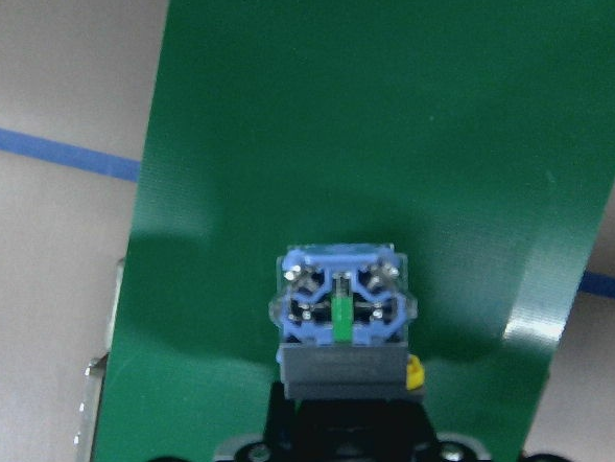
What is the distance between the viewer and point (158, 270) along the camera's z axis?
0.518ft

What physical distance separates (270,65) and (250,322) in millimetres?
83

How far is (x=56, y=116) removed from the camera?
0.224 metres

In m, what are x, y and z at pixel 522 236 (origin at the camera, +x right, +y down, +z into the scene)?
(0.070, 0.002, 0.157)

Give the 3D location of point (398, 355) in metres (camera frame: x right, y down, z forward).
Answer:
(0.026, 0.036, 0.141)

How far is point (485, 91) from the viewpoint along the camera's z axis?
5.89 inches

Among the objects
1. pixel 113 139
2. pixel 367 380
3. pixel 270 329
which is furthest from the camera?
pixel 113 139

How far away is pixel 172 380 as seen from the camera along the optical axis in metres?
0.165

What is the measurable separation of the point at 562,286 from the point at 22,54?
0.243m

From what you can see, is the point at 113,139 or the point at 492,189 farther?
the point at 113,139

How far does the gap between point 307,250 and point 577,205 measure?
0.089 m

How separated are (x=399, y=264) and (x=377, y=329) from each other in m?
0.023

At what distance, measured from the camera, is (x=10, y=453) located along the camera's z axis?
256 mm

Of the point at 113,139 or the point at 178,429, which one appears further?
the point at 113,139

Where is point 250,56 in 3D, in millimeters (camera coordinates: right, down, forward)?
(-17, -53, 147)

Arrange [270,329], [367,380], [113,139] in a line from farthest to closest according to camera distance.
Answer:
[113,139], [270,329], [367,380]

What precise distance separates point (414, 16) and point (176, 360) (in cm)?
13.4

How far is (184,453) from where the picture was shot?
0.170 m

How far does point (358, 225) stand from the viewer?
156 mm

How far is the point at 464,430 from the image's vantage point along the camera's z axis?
16.9 centimetres

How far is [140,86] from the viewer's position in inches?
8.71

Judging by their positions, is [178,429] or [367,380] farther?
[178,429]

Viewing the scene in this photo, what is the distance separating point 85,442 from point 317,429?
0.315 feet
